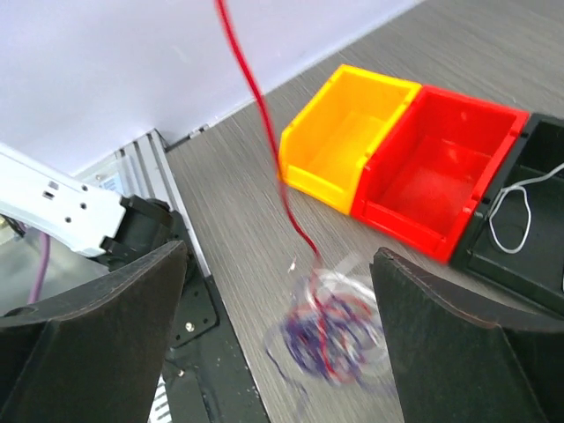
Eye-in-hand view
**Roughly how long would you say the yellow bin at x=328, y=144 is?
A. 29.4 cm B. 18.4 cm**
B.

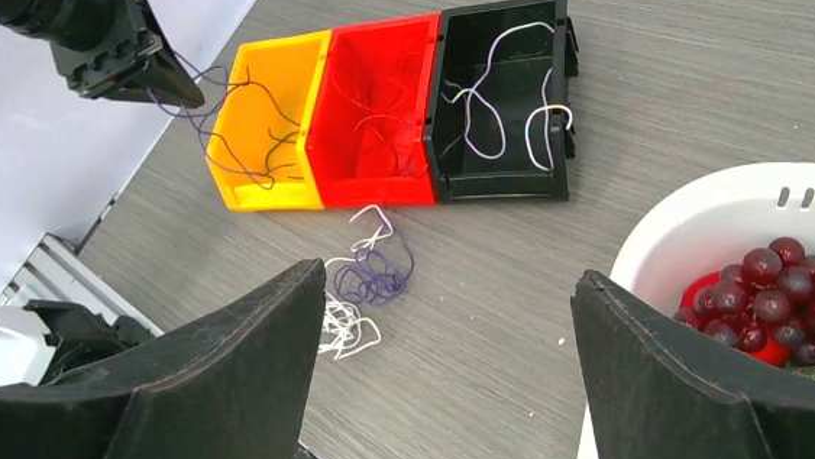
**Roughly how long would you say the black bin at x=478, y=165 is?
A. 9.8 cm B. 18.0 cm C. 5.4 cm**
B.

